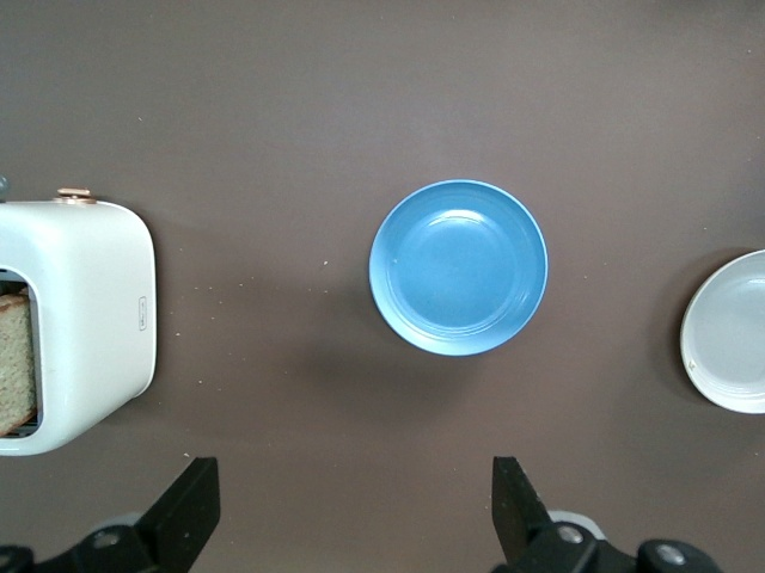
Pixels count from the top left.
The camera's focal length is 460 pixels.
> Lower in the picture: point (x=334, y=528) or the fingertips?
point (x=334, y=528)
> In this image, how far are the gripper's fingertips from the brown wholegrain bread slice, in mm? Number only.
370
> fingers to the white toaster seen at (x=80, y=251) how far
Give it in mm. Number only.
365
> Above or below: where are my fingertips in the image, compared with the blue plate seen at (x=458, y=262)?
below
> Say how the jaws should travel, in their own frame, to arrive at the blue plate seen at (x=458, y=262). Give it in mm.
right by 92, up by 63, forward by 377
